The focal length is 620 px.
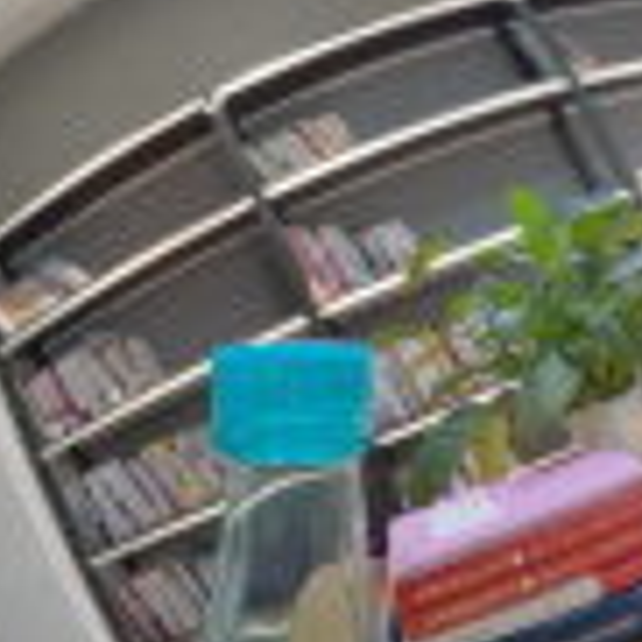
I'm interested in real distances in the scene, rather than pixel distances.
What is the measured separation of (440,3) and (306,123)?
24.97 inches

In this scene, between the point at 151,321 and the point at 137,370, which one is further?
the point at 151,321

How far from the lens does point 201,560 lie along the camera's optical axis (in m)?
2.00

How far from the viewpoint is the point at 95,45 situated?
2.35 meters

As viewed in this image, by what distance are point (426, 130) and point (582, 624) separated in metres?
1.66

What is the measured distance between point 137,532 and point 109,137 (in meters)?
1.53

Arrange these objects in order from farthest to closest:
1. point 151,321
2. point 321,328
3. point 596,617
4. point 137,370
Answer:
point 151,321, point 137,370, point 321,328, point 596,617

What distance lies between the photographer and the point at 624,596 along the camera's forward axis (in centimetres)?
34.8

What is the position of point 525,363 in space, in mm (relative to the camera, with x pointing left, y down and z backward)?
(-209, 35, -613)

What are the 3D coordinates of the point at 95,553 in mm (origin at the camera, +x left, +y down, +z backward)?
(788, 771, -1922)

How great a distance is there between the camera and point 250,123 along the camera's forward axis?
220.4cm

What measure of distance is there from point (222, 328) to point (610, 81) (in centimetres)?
161.0

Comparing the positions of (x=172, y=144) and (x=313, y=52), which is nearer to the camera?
(x=313, y=52)

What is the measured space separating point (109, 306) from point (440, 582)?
6.615ft

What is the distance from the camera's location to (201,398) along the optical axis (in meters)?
2.13

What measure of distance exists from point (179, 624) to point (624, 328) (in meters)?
1.96

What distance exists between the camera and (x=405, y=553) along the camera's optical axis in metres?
0.42

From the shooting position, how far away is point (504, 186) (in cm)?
206.0

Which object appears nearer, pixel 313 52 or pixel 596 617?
pixel 596 617

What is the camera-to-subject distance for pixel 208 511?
182.6 cm

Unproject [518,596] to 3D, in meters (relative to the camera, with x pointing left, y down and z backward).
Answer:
(-0.135, 0.176, -0.368)

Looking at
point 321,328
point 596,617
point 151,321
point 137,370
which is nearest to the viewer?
point 596,617

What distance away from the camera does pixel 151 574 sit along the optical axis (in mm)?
1967
